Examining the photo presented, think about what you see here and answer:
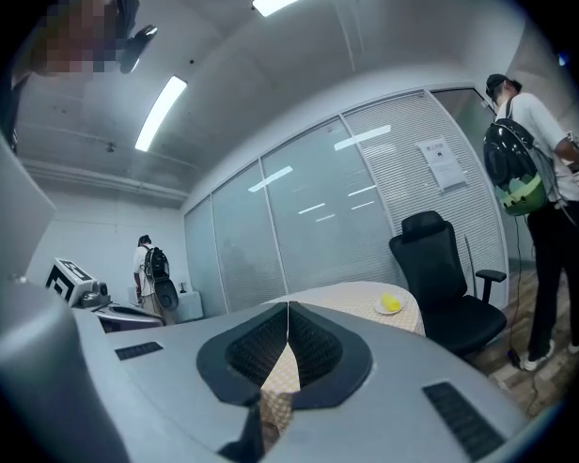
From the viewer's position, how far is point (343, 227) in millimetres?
1191

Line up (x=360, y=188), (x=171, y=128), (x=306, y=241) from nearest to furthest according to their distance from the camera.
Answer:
(x=360, y=188), (x=306, y=241), (x=171, y=128)

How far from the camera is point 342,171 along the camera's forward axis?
4.000ft

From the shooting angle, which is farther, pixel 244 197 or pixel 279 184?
pixel 244 197

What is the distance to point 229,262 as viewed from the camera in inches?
71.56

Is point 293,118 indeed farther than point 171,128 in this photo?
No

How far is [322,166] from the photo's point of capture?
51.53 inches

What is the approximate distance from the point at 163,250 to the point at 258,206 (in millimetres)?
2220

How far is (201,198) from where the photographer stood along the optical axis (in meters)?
2.272

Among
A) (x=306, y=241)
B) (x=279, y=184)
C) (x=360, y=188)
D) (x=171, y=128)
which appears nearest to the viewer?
(x=360, y=188)

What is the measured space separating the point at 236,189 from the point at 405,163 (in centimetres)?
193.6

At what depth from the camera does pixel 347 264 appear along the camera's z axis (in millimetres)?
1155

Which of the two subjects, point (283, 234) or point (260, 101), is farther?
point (260, 101)

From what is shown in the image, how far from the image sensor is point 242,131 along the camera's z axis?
189.9cm

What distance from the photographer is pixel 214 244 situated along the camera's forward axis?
2.000m

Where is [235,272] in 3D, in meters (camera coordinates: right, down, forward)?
(-0.708, 0.542, 1.757)

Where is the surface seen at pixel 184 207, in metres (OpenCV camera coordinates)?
(-2.244, -0.532, 2.629)

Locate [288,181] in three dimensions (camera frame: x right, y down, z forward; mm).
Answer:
(-14, -533, 1477)

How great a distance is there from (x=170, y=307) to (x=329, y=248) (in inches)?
74.24

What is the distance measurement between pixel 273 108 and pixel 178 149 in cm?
203.0

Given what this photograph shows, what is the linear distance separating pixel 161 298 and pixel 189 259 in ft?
4.332

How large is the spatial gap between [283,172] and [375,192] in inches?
37.93

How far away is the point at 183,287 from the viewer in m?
2.312
